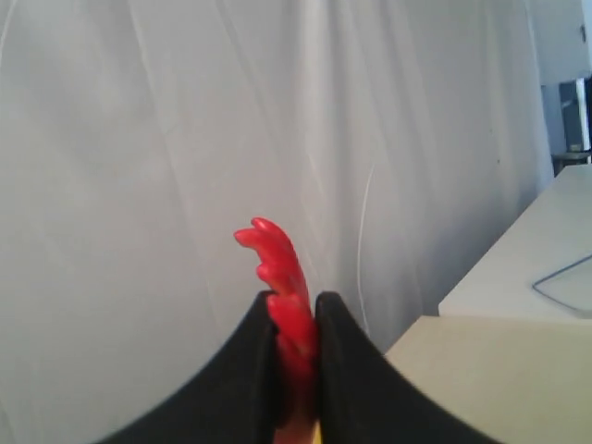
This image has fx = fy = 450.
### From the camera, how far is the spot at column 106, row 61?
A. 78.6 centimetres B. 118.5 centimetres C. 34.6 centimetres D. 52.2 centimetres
D.

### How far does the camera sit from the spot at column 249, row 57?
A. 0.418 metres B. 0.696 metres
B.

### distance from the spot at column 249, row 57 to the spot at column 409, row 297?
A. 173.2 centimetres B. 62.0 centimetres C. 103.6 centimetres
B.

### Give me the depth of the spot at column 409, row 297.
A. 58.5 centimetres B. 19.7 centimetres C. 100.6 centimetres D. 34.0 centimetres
C.

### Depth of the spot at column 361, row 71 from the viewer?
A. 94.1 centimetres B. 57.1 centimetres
A.

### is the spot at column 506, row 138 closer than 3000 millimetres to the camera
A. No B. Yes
B.

